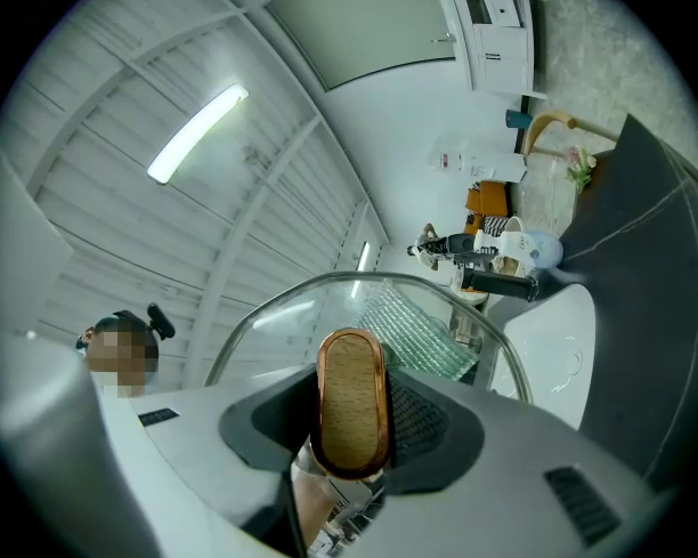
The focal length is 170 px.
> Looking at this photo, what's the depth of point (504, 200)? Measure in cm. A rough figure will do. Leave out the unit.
188
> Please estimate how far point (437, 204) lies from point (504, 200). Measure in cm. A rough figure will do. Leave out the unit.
132
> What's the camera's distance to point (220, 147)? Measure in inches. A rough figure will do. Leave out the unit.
49
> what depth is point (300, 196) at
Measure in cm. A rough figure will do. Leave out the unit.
227
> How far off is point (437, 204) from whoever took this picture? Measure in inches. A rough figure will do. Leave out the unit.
120
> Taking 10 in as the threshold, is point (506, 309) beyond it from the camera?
yes
